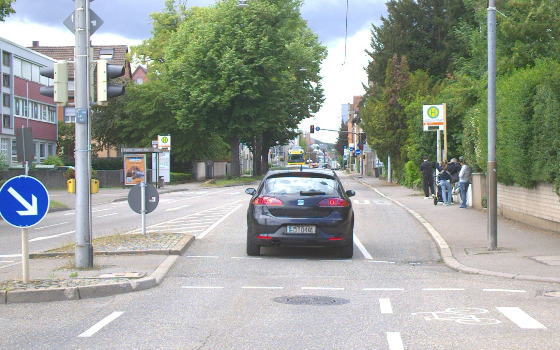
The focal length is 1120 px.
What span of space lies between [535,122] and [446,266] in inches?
252

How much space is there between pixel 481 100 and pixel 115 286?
22017mm

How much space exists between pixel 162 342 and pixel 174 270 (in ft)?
18.5

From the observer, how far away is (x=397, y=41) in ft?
246

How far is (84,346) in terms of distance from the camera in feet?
31.2

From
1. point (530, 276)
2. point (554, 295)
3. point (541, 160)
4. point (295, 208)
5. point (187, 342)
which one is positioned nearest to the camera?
point (187, 342)

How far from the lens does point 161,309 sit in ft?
37.9

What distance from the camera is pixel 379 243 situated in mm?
21455

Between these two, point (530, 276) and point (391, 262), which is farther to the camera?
point (391, 262)

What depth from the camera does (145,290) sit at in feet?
42.4

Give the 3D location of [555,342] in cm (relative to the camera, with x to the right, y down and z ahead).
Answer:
(240, 145, 974)

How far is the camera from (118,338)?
9796 millimetres

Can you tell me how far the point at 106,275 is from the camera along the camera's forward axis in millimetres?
14802

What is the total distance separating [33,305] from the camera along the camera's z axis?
475 inches

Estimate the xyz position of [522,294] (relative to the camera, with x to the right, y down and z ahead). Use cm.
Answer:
(288, 141, 1325)

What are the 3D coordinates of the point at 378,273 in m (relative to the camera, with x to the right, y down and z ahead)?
(1.40, 1.39, 15.81)

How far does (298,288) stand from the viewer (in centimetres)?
1367

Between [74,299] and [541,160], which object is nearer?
[74,299]

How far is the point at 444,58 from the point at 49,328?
66.1 meters

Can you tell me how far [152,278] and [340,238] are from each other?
394 cm

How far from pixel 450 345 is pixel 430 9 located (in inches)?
2654

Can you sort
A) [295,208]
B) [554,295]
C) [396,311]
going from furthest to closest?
[295,208]
[554,295]
[396,311]

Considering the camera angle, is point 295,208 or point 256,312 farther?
point 295,208
